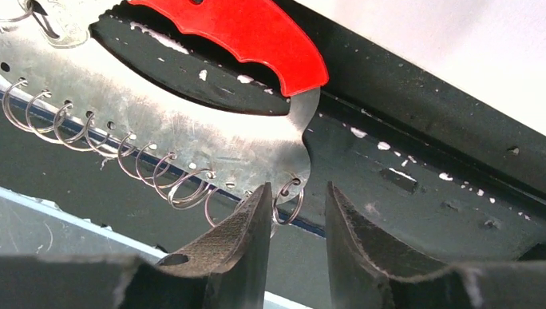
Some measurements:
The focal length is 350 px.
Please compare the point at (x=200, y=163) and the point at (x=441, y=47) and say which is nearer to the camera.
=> The point at (x=441, y=47) is nearer.
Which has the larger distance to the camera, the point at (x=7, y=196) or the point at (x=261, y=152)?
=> That's the point at (x=7, y=196).
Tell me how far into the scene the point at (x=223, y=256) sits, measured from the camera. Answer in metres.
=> Maybe 0.078 m.
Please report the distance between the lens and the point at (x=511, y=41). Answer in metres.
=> Its depth is about 0.122 m.
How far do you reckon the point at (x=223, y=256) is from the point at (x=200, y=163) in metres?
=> roughly 0.095 m
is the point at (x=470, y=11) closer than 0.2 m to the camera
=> Yes.
